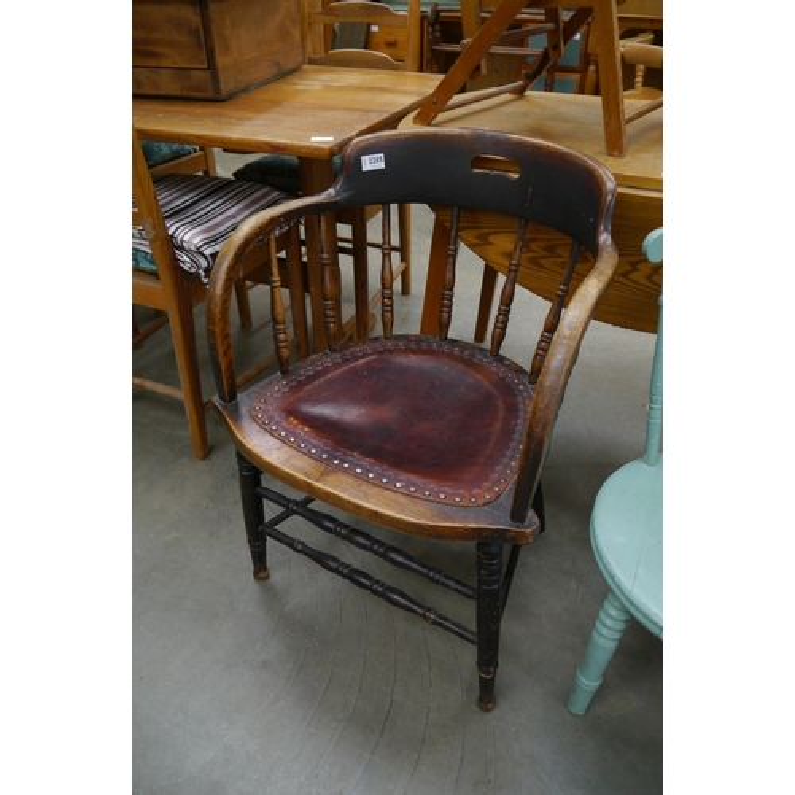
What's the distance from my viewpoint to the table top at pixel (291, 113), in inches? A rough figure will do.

About 76 in

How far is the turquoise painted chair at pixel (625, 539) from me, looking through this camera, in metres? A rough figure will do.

About 1.38 m

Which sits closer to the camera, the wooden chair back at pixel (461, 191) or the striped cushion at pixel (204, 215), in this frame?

The wooden chair back

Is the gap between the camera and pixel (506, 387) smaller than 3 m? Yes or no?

Yes

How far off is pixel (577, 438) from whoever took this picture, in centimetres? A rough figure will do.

About 218 cm

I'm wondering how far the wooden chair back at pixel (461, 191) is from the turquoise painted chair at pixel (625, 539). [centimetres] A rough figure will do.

About 68 cm

